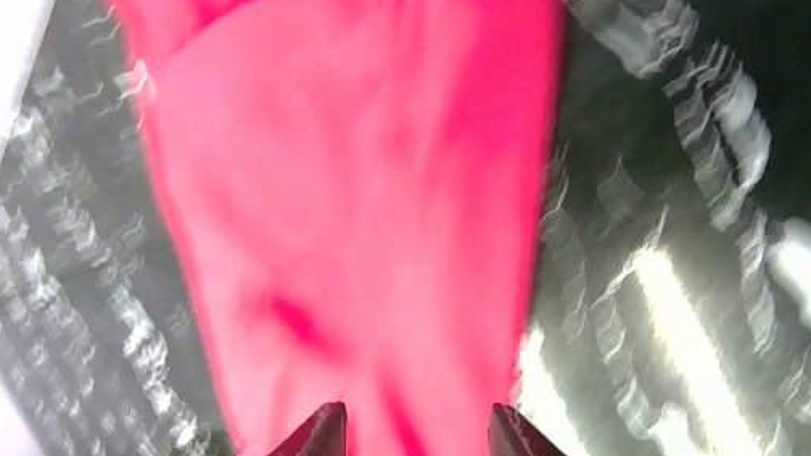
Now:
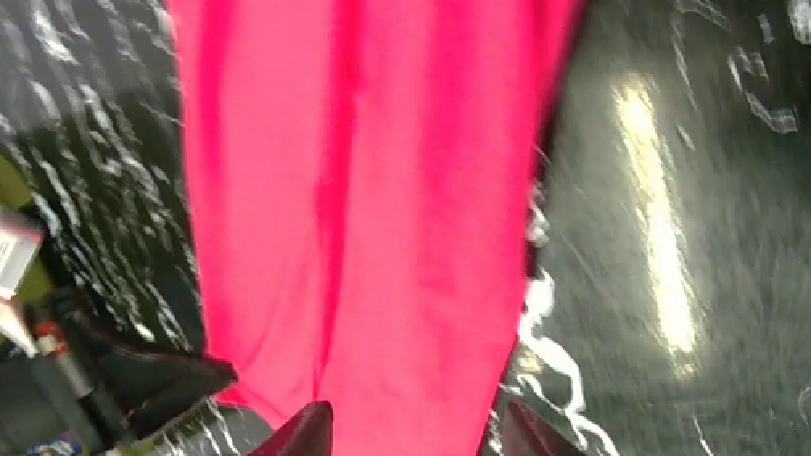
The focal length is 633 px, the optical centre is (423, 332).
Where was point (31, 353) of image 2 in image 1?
out of view
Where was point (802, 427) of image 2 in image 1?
out of view
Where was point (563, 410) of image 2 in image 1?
out of view
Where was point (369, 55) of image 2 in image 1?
out of view
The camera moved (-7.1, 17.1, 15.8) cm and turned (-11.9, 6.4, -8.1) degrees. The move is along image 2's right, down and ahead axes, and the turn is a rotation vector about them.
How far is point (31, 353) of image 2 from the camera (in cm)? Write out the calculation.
Same point in image 1: out of view, so can't triangulate
Depth by eye ~ 34.9 cm
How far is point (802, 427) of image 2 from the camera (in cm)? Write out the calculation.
Same point in image 1: out of view, so can't triangulate
Depth by eye ~ 20.9 cm
